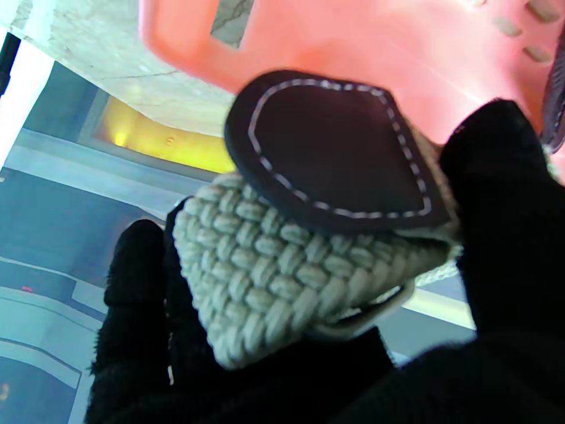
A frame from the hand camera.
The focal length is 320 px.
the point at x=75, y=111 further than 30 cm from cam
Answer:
Yep.
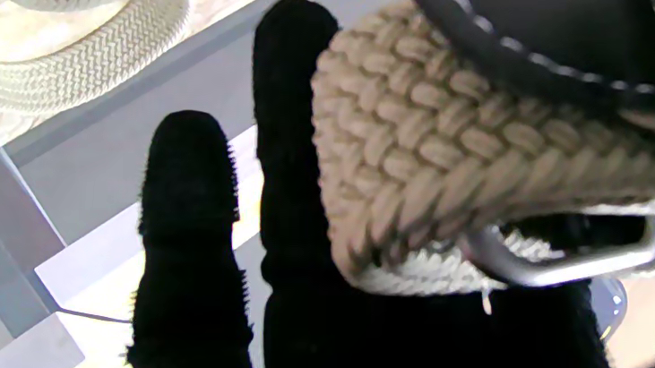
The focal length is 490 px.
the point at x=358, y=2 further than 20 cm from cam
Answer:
Yep.
